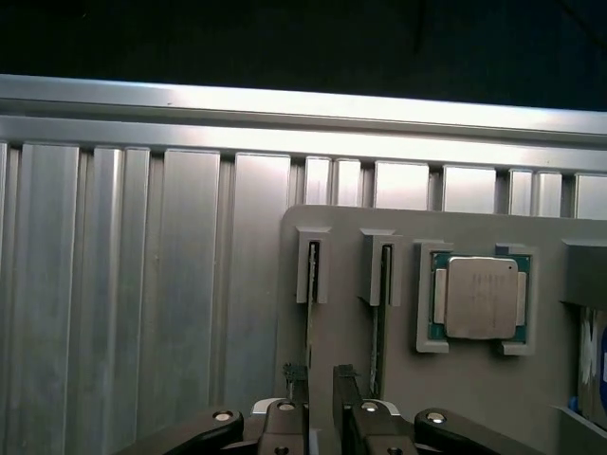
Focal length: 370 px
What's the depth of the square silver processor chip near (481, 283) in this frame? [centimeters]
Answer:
Around 19.4 cm.
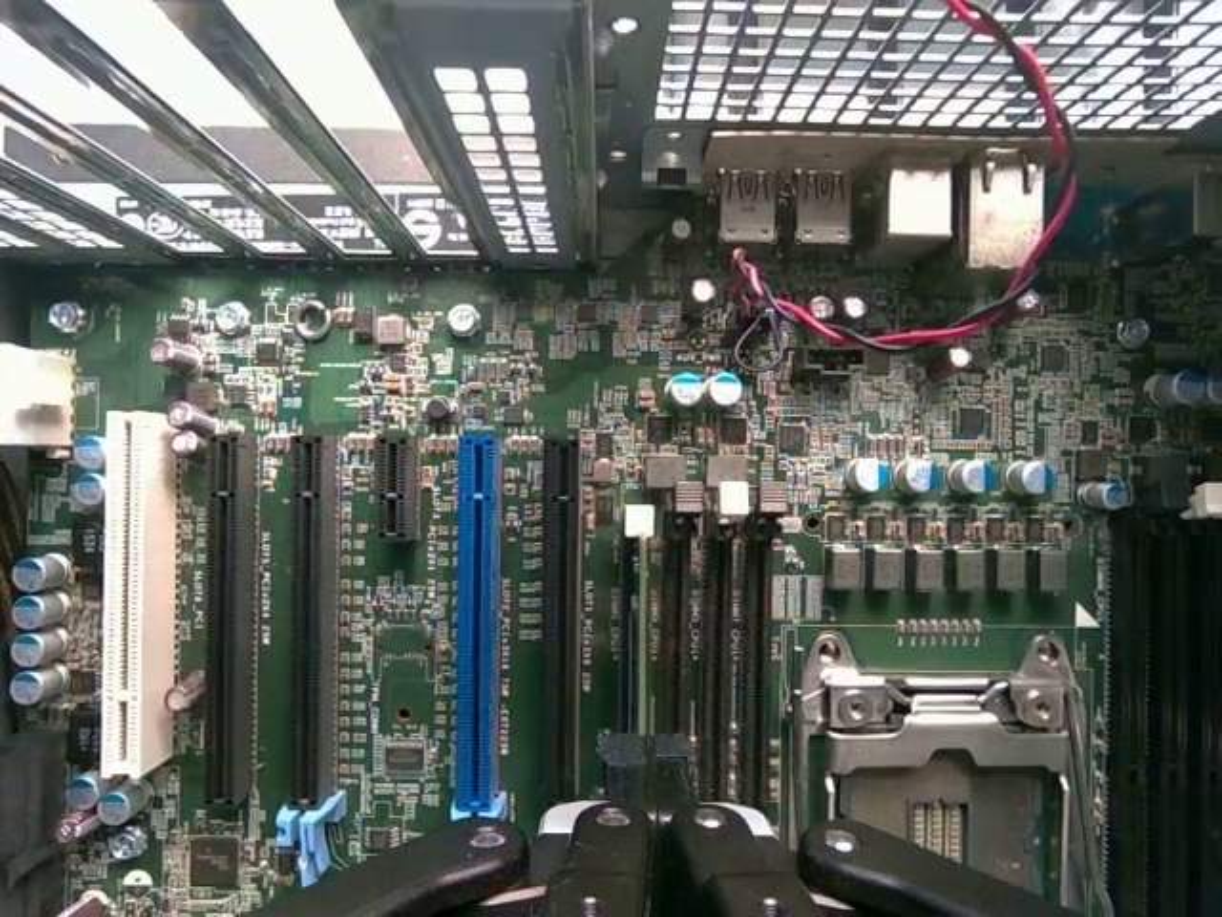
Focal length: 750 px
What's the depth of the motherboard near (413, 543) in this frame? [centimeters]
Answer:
Around 19.0 cm.
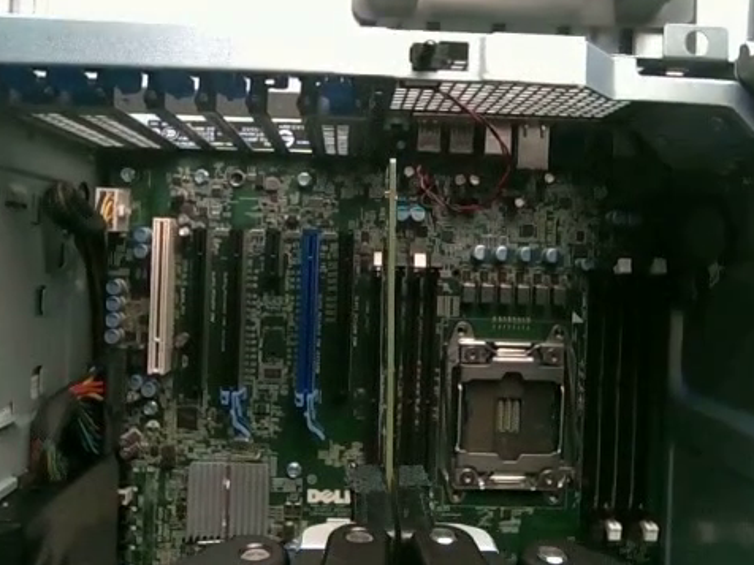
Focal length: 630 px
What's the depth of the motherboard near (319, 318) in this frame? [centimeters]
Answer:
Around 35.7 cm.
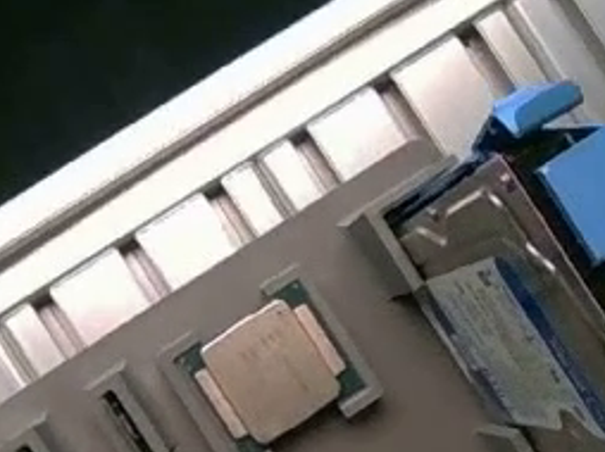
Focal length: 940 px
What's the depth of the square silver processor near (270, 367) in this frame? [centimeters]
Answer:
Around 34.6 cm.
